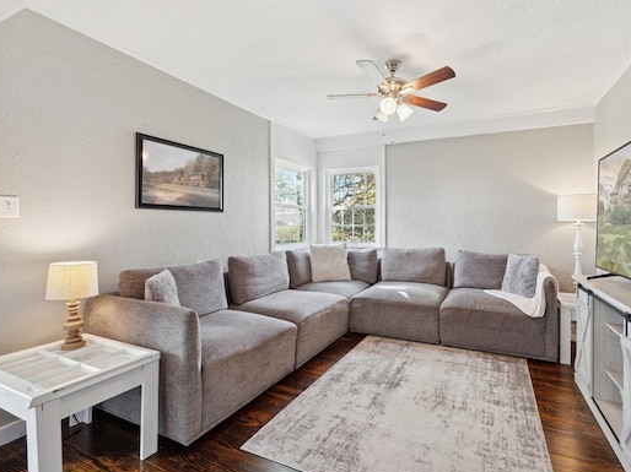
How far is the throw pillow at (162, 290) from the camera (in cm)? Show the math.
Opposite edges: (165, 269), (165, 304)
Real span ≈ 23.3 cm
Apparent span = 304 − 269 = 35 px
Focal length ≈ 310 px
Distance from the camera = focal length × real span ÷ apparent span = 310 × 23.3 ÷ 35 = 206.4 cm
